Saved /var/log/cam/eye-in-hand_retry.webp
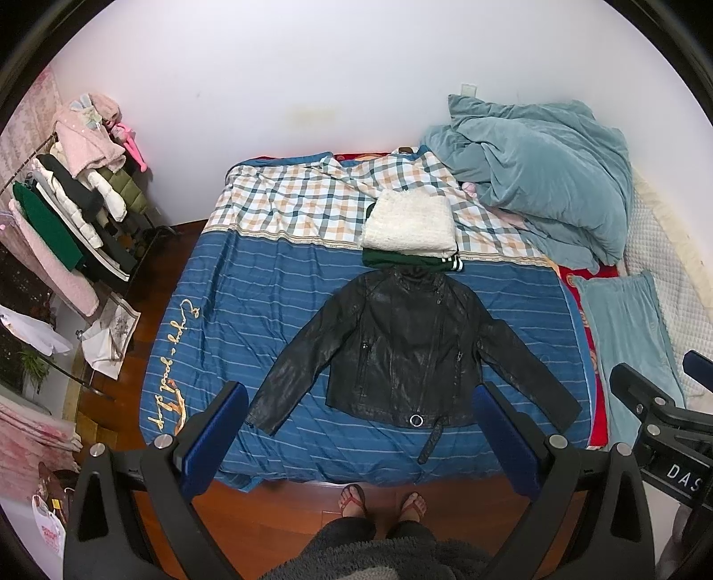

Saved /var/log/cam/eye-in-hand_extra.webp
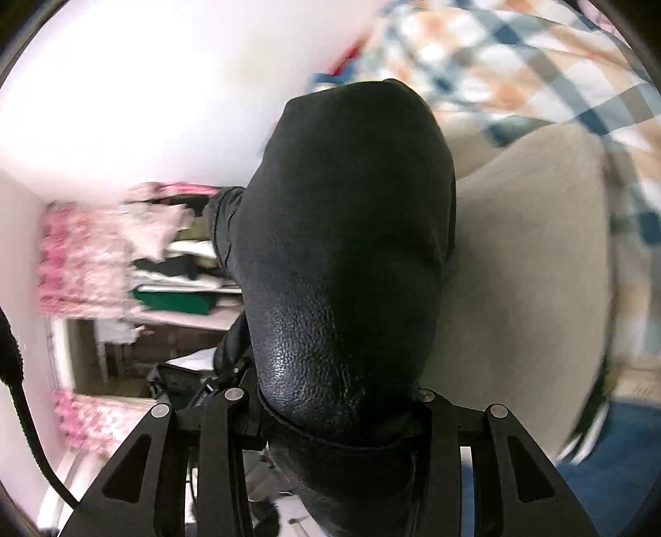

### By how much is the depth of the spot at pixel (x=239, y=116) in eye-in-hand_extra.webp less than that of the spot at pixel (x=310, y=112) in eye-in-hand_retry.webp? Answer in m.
0.405

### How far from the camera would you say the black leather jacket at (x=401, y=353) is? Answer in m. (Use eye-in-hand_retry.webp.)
0.740

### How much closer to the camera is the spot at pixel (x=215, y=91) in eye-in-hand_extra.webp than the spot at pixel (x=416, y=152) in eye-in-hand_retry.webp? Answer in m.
0.598

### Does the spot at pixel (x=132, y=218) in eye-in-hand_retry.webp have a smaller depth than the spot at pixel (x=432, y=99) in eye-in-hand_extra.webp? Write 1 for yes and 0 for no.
0

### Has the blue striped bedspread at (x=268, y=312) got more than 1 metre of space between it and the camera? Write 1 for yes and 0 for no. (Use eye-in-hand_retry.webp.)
0

